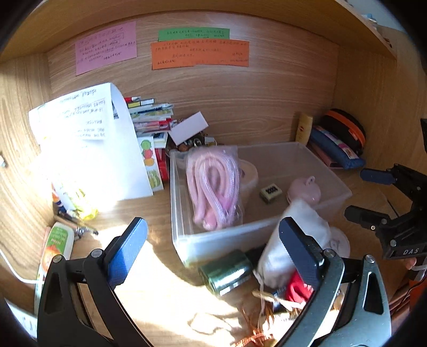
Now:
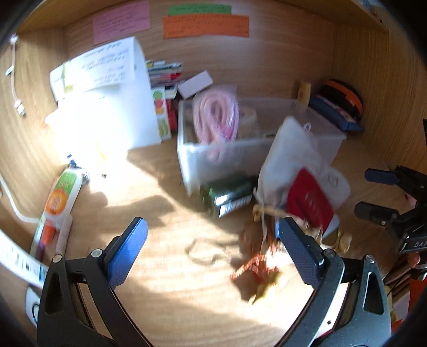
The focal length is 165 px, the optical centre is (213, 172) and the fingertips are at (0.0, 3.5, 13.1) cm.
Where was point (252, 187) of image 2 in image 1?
[252, 268]
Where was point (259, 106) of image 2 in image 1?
[259, 151]
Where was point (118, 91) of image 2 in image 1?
[101, 142]
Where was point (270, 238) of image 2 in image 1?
[267, 311]
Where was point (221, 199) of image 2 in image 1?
[220, 283]
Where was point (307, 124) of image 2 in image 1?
[311, 178]
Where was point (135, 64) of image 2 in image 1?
[117, 113]
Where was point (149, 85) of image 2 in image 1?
[135, 135]
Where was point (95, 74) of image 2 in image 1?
[73, 125]
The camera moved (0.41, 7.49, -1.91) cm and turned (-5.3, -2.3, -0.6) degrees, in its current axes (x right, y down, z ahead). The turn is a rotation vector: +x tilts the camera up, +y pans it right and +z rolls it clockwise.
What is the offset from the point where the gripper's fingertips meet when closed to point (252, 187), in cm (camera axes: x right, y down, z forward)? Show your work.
Same point in image 1: (252, 268)
Lens distortion: too large to triangulate
Depth: about 18.6 cm
Right of the camera = (x - centre x) * depth / focal length = (252 - 213) * 18.6 / 165 = 4.4 cm
Down from the camera = (y - centre y) * depth / focal length = (187 - 172) * 18.6 / 165 = 1.7 cm
Offset = (right, down, depth) - fingertips = (4.4, 1.7, 18.6) - (0.0, 3.5, 13.1) = (4.4, -1.8, 5.5) cm
Between the fingers? no
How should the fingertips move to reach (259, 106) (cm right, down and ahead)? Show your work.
Same point in image 1: (259, 151)
Lens distortion: too large to triangulate
Depth: about 30.9 cm
Right of the camera: about 9.4 cm
Down from the camera: about -13.6 cm
Offset = (right, down, depth) - fingertips = (9.4, -13.6, 30.9) - (0.0, 3.5, 13.1) = (9.4, -17.1, 17.8) cm
Between the fingers? no
